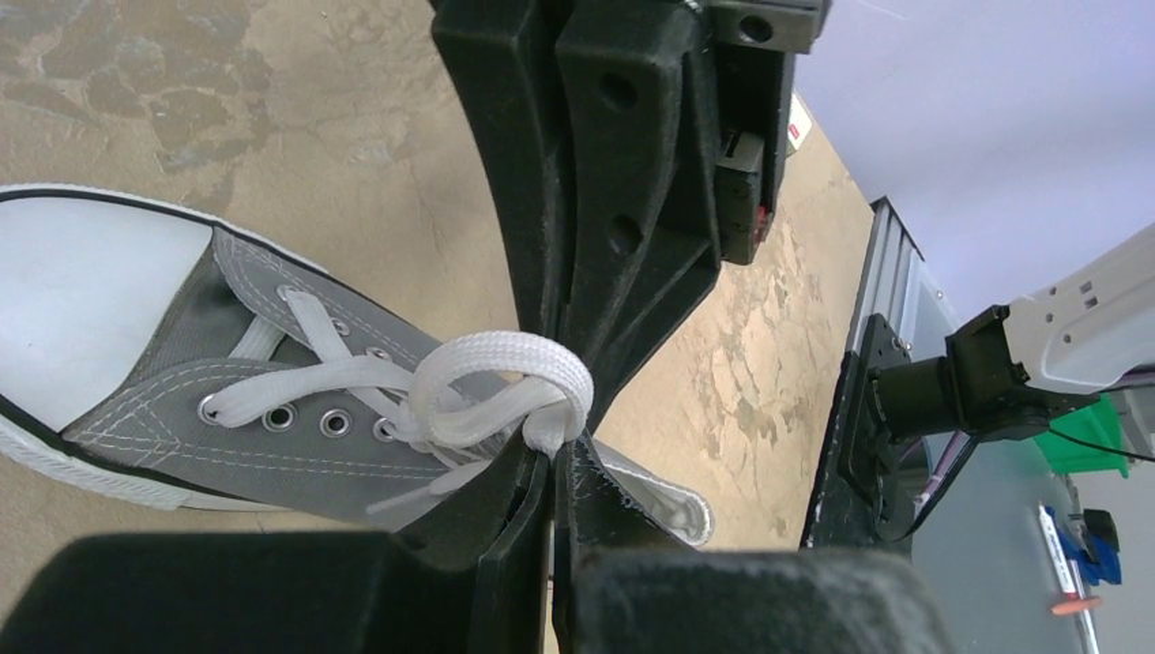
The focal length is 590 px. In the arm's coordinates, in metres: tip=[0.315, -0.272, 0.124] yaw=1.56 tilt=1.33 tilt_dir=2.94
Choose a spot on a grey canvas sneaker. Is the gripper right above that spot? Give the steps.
Grey canvas sneaker: at (218, 384)
Spot straight below the gripper: (459, 465)
Gap right in the picture ~ -0.069 m
Gap up in the picture ~ 0.015 m
Picture right, in the arm's axes = (cos(yaw), sin(yaw)) = (cos(1.56), sin(1.56)) = (0.011, 1.000)
Picture up, in the arm's axes = (-sin(yaw), cos(yaw)) = (-1.000, 0.011)
Move = gap right * picture right + gap up * picture up = -0.069 * (0.011, 1.000) + 0.015 * (-1.000, 0.011) = (-0.016, -0.069) m
Goal = tip + move = (0.315, -0.272) + (-0.016, -0.069) = (0.299, -0.341) m
Length of the move = sqrt((-0.016)**2 + (-0.069)**2) = 0.071 m
Lined up (within 0.02 m)? 0.071 >= 0.02, so no
